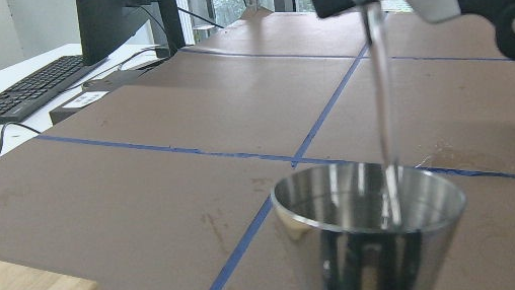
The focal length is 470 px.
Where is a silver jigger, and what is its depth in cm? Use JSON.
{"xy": [367, 274], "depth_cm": 14.1}
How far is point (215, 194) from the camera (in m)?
0.52
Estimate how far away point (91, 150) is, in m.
0.63
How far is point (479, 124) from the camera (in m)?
0.63
